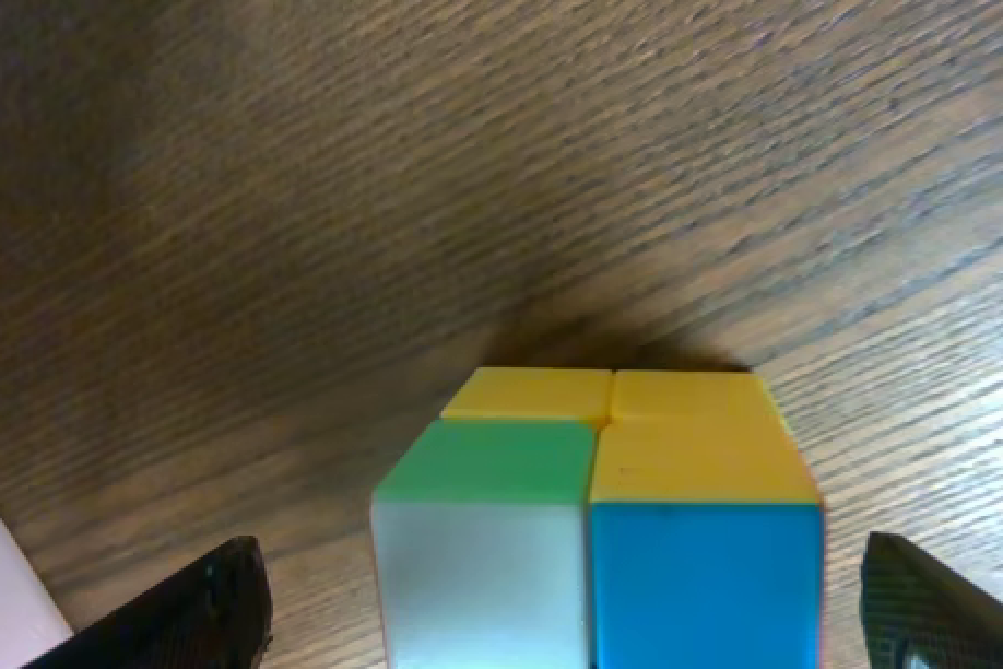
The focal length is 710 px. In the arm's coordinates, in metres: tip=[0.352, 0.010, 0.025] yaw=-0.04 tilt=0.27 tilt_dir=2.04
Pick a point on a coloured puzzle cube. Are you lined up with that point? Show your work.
Coloured puzzle cube: at (599, 517)
Spot straight below the gripper: (545, 577)
Error right in the image ≈ 0.007 m
Error up in the image ≈ 0.017 m
Image right, in the arm's axes = (cos(yaw), sin(yaw)) = (cos(-0.04), sin(-0.04)) = (0.999, -0.040)
Image up, in the arm's axes = (-sin(yaw), cos(yaw)) = (0.040, 0.999)
Move = error right × image right + error up × image up = 0.007 × (0.999, -0.040) + 0.017 × (0.040, 0.999) = (0.008, 0.017) m
Target = tip + move = (0.352, 0.010) + (0.008, 0.017) = (0.360, 0.027) m
Distance to move = √(0.008² + 0.017²) = 0.019 m
Lined up (within 0.02 m)? 0.019 < 0.02, so yes
